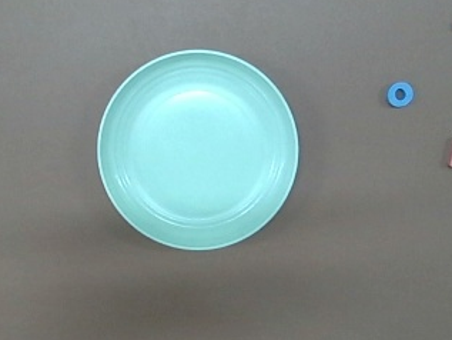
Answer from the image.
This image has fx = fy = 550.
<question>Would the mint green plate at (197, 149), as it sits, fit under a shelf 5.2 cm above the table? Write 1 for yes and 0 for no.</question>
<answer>1</answer>
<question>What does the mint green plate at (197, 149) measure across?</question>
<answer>19.7 cm</answer>
